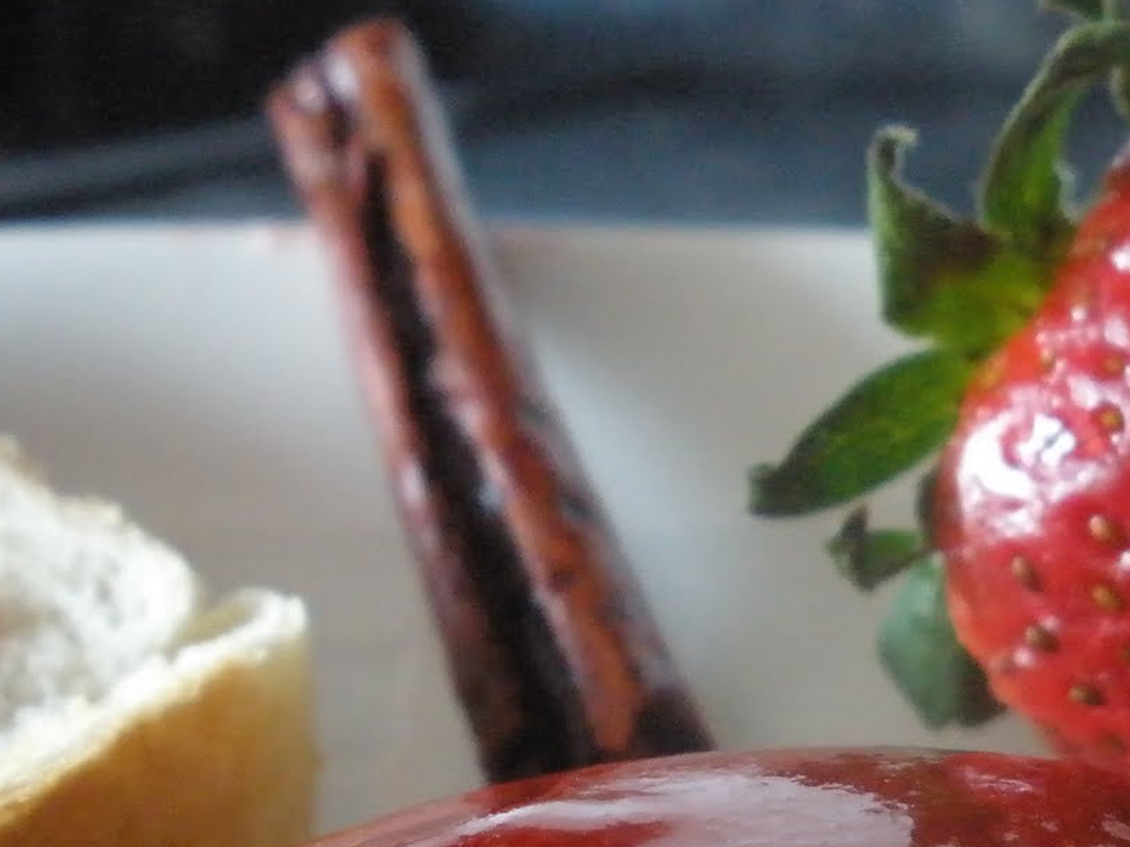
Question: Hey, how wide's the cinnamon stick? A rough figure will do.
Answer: approx. 8 mm

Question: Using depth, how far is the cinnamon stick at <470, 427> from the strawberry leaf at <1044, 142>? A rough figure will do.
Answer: approx. 40 mm

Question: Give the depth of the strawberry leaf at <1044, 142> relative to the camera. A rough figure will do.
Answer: approx. 118 mm

